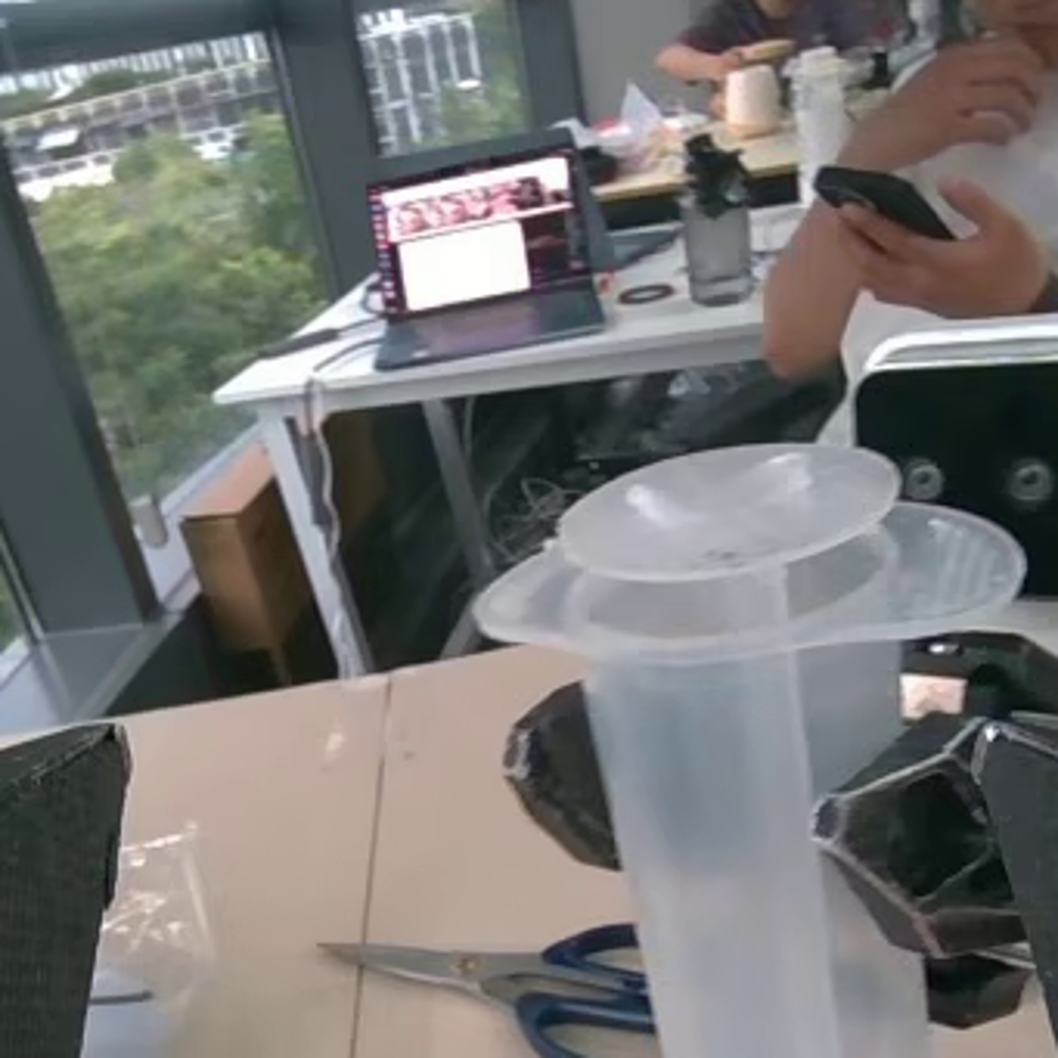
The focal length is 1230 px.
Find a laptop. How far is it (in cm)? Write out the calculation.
Position in the image: (479, 240)
Opposite edges: (378, 271), (590, 240)
Size in pixels = √((590 - 378)² + (271 - 240)²) = 214 px
Real size ≈ 28.2 cm
Distance = focal length × real size / size in pixels = 1230 × 28.2 / 214 = 162.1 cm
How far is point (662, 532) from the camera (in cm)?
15.9
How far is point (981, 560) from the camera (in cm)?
15.6
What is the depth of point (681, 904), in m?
0.160
